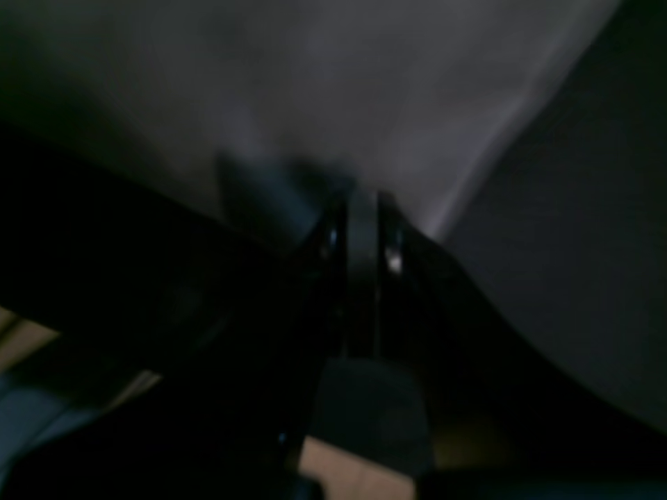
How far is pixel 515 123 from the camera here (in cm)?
11.2

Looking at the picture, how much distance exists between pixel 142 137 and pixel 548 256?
0.140 meters

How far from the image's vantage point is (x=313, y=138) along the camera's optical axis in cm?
12.2

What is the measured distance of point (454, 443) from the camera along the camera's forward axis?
0.066 m

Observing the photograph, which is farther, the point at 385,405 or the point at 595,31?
the point at 385,405

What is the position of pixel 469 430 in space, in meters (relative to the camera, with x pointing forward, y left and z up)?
(0.059, -0.022, -0.029)

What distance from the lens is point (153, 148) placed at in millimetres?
129

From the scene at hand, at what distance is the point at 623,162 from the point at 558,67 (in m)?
0.037

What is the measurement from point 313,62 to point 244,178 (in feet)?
0.139

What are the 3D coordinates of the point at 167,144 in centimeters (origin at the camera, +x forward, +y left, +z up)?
(12.8, 5.3, 3.4)

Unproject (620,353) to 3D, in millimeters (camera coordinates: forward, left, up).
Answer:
(134, -109, -39)

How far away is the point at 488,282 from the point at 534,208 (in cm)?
2.9

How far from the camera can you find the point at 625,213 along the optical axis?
117 mm

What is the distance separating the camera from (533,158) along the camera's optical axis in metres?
0.115

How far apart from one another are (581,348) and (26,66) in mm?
210

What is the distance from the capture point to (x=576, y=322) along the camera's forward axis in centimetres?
13.2

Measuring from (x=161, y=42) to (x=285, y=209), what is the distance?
0.199ft

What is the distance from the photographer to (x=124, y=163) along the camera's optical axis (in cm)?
13.2

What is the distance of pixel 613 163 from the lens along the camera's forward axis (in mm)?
112
